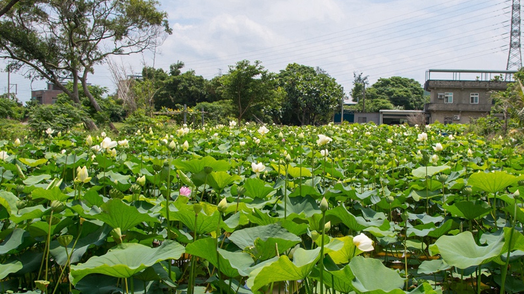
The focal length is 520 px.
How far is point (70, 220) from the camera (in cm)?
267.5
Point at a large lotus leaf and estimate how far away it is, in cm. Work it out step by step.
Position in the image: (127, 260)
Edge pixels: (70, 273), (183, 248)
Size in the image = sqrt((183 - 70)^2 + (273 - 248)^2) = 116 px
True size ≈ 51.1 cm
Depth = focal length * true size / size in the image = 520 * 51.1 / 116 = 229.1 cm
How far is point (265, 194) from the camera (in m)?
3.036
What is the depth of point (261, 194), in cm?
303.2
